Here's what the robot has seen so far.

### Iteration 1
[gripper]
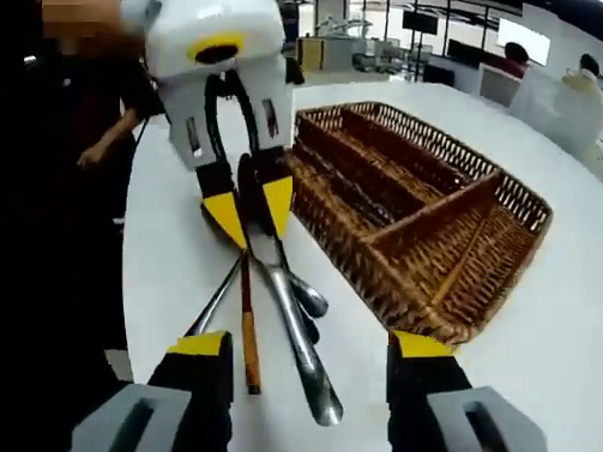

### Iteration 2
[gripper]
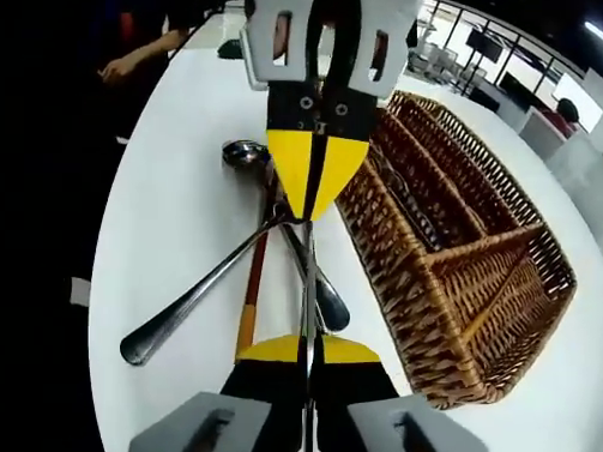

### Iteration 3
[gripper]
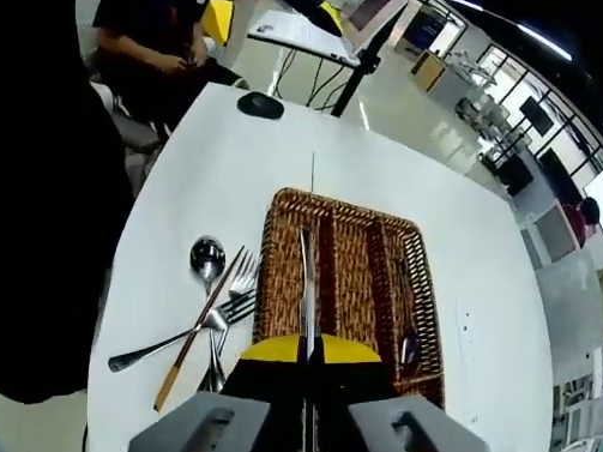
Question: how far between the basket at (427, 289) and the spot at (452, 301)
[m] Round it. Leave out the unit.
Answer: 0.13

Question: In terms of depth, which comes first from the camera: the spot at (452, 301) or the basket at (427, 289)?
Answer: basket at (427, 289)

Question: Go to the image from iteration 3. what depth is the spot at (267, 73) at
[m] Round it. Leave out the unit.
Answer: 2.25

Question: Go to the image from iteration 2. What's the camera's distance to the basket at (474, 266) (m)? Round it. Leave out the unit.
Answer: 0.19

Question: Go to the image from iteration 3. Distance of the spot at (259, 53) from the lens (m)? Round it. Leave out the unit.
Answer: 2.47

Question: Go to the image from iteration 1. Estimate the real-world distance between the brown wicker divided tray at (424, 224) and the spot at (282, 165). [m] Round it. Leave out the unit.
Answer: 0.13

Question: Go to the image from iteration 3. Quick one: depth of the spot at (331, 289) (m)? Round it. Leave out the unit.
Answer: 0.30

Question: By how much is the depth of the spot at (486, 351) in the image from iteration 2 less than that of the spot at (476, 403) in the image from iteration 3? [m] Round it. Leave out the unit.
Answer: 0.17

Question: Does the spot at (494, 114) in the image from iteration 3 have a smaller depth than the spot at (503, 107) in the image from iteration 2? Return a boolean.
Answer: false

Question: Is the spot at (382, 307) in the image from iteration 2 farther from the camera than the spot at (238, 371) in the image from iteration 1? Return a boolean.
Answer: true

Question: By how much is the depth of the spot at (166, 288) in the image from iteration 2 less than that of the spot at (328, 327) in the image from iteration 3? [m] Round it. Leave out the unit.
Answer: 0.15

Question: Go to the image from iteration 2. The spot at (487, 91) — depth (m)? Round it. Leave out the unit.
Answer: 3.06

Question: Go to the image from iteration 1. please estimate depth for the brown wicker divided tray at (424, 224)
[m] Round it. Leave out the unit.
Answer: 0.20

